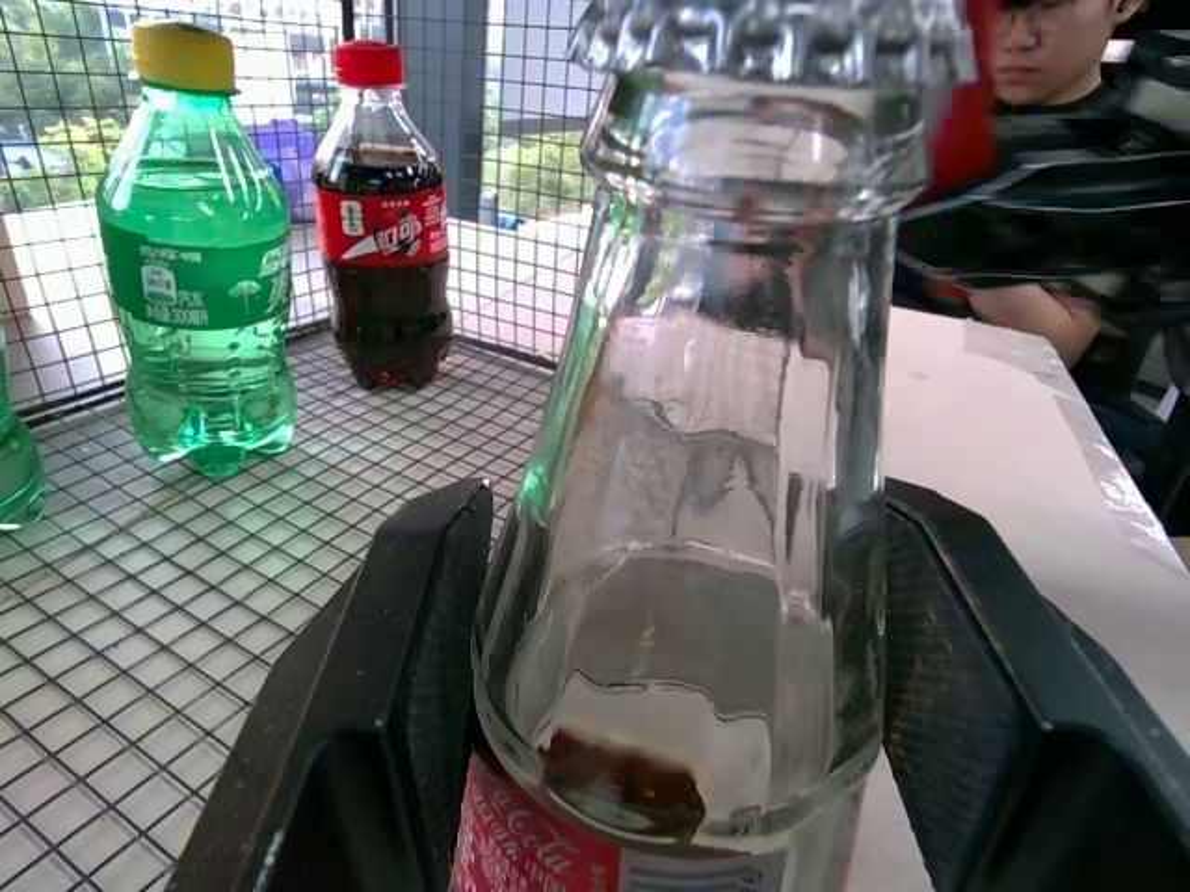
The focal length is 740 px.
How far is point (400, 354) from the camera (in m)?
0.368
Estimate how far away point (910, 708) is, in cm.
7.7
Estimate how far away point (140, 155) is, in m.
0.243
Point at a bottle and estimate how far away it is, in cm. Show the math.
Pixel: (192, 203)
Opposite edges: (108, 260), (286, 236)
Apparent size = √((286 − 108)² + (260 − 236)²) = 180 px
Actual size ≈ 5.9 cm
Distance = focal length × actual size / apparent size = 740 × 5.9 / 180 = 24.3 cm
